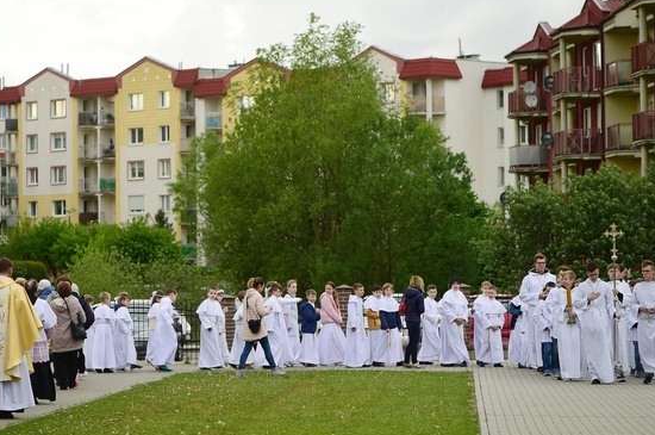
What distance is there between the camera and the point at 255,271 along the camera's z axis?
6037 centimetres

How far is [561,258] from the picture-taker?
44.8 metres

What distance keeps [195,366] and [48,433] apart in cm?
1718

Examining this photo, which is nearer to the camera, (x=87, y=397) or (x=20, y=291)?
(x=20, y=291)

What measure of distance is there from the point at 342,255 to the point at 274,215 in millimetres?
3353

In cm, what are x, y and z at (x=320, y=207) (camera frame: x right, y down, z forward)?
(-26, -38, 5817)

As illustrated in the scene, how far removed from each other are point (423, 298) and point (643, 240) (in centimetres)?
1542

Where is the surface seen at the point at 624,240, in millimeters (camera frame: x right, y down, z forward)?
(9195, 702, 45036)

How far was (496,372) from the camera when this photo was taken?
2893 cm

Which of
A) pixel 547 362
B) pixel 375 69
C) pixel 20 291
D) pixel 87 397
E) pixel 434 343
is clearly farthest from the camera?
pixel 375 69

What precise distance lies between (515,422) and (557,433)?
1.28m

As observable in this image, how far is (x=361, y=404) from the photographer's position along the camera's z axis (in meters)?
20.0

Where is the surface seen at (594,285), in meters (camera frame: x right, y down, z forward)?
(4.68, 1.19, 25.48)

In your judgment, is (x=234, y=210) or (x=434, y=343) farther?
(x=234, y=210)

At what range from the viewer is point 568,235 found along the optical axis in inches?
1789

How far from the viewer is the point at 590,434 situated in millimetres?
16176

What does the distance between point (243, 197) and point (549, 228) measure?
16.4 meters

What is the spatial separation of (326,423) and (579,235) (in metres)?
29.4

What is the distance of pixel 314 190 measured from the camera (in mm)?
59080

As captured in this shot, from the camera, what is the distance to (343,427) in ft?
54.5

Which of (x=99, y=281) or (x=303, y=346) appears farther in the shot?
(x=99, y=281)

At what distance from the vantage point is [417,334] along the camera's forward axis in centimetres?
3145

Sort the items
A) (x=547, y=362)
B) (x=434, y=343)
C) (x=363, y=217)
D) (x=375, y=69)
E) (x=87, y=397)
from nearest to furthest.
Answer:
1. (x=87, y=397)
2. (x=547, y=362)
3. (x=434, y=343)
4. (x=363, y=217)
5. (x=375, y=69)
